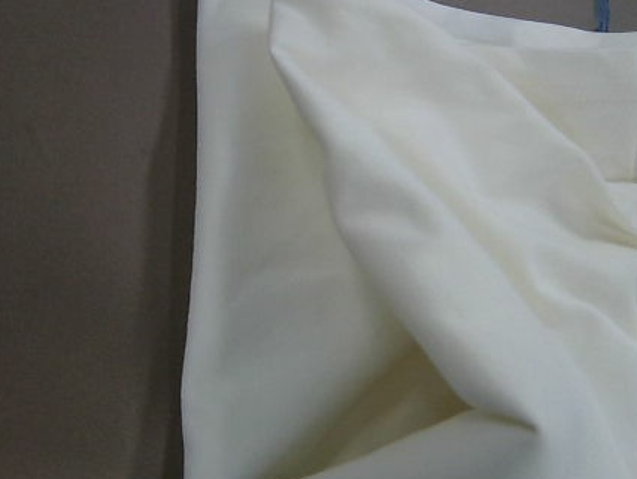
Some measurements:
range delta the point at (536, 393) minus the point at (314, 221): -4.5 centimetres
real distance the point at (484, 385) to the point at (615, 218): 11.8 centimetres
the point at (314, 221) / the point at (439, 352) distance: 6.7 centimetres
